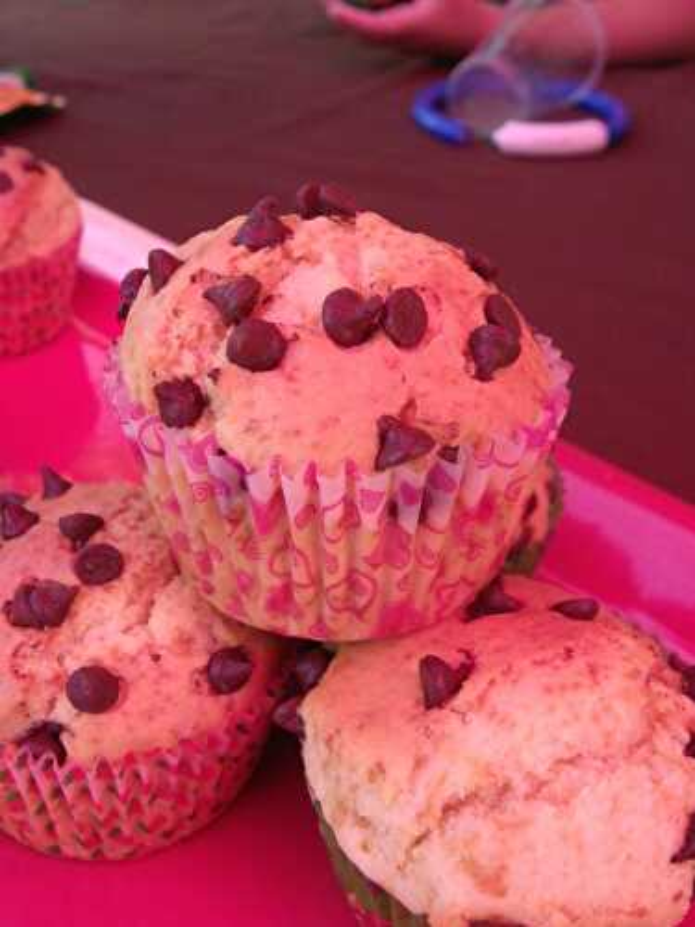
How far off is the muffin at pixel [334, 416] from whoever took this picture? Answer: Its depth is about 24 centimeters.
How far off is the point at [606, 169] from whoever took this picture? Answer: Its depth is about 54 centimeters.
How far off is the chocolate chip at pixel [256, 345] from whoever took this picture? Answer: Its depth is about 24 centimeters.
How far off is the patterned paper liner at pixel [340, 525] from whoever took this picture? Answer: Its depth is about 25 centimeters.
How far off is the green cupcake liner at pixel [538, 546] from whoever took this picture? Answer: Its depth is about 31 centimeters.
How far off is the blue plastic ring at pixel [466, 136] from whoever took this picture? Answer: Its depth is about 56 centimeters.
